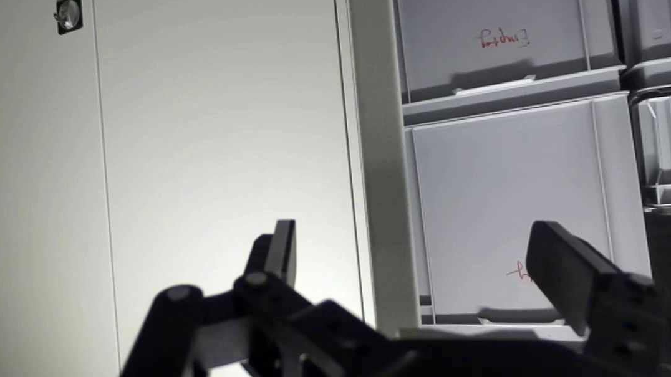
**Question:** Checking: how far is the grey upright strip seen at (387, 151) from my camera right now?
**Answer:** 166 millimetres

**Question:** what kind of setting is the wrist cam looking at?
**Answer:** cabinet or shelving with storage bins

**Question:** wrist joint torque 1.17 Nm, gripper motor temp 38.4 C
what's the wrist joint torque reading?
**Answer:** 1.17 Nm

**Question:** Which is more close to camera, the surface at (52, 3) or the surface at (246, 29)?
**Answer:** the surface at (246, 29)

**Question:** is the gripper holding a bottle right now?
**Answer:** no

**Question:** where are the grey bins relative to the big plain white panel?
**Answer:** The grey bins are to the right of the white panel, past a grey strip.

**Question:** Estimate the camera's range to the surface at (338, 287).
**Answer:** 828 millimetres

